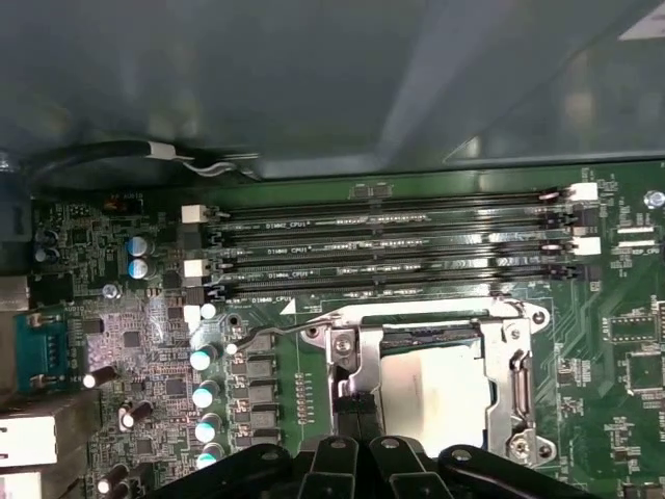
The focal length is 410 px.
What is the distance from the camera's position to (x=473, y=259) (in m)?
0.169

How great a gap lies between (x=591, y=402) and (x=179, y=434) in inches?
6.82

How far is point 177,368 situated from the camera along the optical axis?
0.559ft

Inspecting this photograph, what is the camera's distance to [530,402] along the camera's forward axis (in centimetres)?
16.6

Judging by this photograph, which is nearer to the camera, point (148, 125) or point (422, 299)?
point (148, 125)

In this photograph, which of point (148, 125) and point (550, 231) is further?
point (550, 231)

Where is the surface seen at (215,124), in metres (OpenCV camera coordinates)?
(-0.031, -0.035, 0.112)

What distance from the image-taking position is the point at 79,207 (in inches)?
6.71

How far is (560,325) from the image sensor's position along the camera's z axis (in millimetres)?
171

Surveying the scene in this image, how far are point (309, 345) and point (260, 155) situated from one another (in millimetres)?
78

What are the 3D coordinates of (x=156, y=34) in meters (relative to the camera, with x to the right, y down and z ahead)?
(-0.028, -0.036, 0.067)

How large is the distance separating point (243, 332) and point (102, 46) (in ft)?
0.399

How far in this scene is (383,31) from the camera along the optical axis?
0.068m

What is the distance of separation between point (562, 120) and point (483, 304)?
0.079m

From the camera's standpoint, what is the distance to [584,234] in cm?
15.5

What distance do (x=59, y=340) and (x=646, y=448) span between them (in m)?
0.248

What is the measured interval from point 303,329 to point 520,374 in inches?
3.51

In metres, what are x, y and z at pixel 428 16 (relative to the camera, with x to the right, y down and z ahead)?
(0.015, -0.037, 0.063)

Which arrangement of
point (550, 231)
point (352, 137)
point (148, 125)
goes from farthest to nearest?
point (550, 231) > point (352, 137) > point (148, 125)

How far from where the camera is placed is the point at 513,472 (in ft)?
0.326

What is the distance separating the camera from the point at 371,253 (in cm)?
16.9

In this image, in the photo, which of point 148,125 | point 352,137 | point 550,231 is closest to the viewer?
point 148,125
